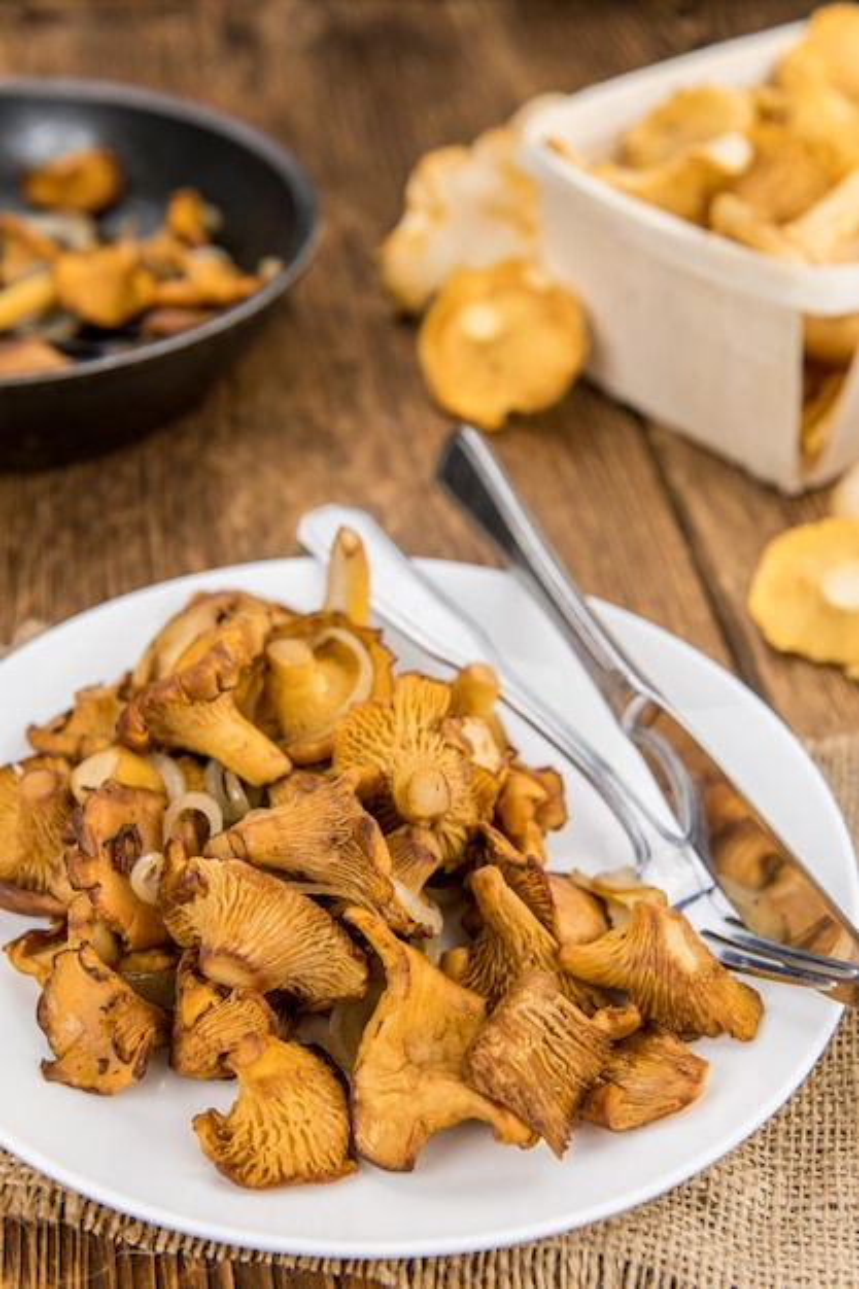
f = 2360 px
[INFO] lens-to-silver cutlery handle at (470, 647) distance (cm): 46.7
